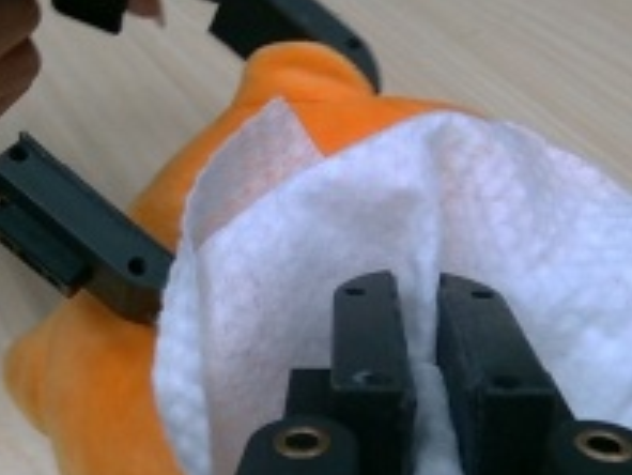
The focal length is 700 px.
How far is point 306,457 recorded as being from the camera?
2.59 inches

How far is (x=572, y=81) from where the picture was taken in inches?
12.62

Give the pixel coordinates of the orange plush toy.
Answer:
(62, 377)

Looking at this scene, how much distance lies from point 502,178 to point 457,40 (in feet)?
0.785

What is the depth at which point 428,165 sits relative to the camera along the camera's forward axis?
4.62 inches

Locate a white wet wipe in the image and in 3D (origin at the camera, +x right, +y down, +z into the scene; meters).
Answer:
(466, 261), at (0.027, 0.004, 0.123)

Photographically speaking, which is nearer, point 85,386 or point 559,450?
point 559,450

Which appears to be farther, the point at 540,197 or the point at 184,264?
the point at 540,197

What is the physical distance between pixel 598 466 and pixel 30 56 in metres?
0.179

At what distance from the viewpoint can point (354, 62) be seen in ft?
0.511

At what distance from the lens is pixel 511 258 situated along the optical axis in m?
0.124

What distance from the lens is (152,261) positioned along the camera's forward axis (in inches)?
4.02

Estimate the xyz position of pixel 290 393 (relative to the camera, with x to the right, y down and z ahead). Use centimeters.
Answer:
(-0.3, 1.9, 8.5)

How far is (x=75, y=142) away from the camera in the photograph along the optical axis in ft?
0.947

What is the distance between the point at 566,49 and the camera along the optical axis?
0.340 m

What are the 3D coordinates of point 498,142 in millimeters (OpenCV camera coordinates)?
(33, -17, 124)

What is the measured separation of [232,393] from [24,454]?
0.396 ft
